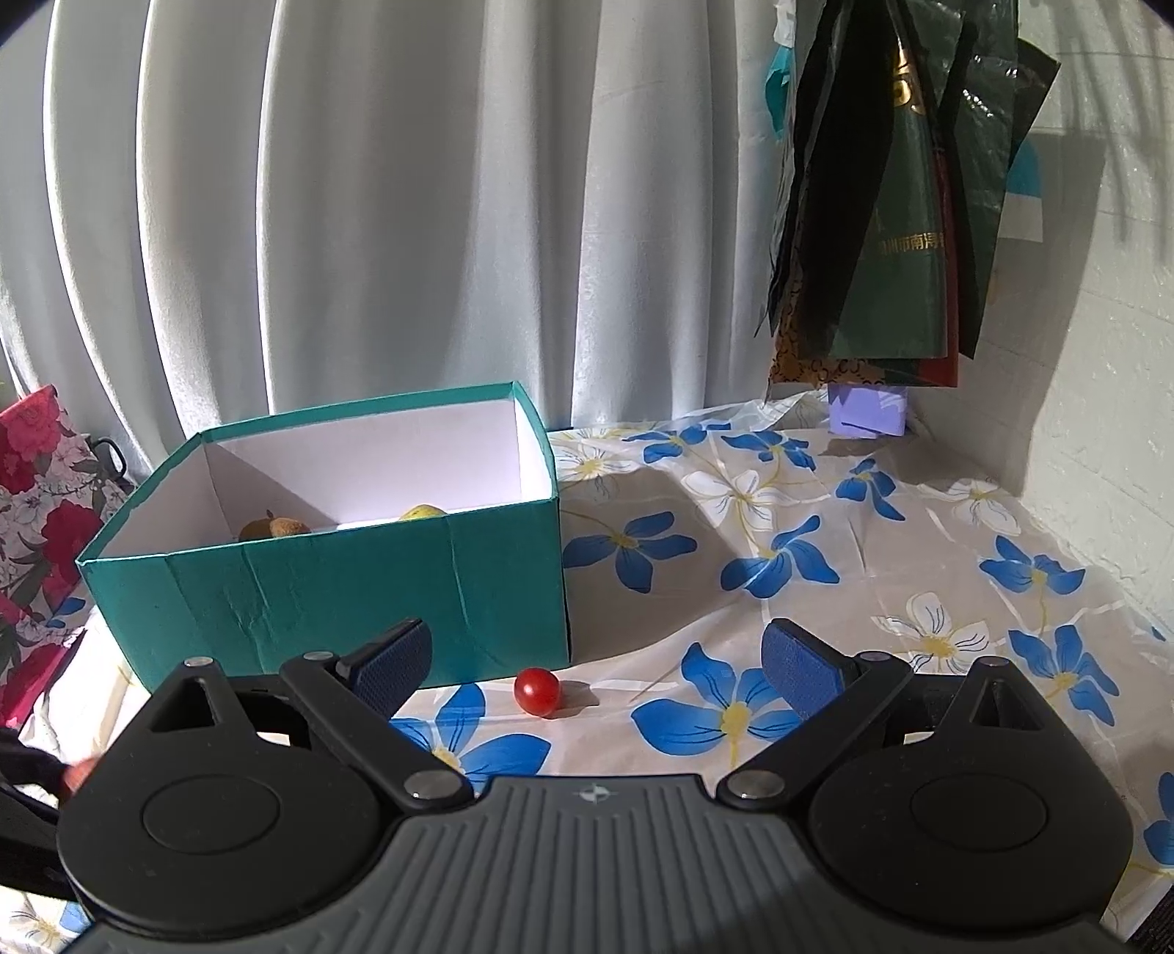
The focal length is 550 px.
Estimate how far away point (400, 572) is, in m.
0.247
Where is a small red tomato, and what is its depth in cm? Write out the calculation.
Location: (536, 687)
Endpoints: (513, 692), (560, 692)
Size in pixels = 560 - 513 = 47 px
True size ~ 2.4 cm
Depth = focal length * true size / size in pixels = 550 * 2.4 / 47 = 28.1 cm
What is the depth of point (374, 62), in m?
0.377
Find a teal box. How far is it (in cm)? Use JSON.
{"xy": [169, 574], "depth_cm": 21.6}
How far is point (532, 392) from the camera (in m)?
0.600
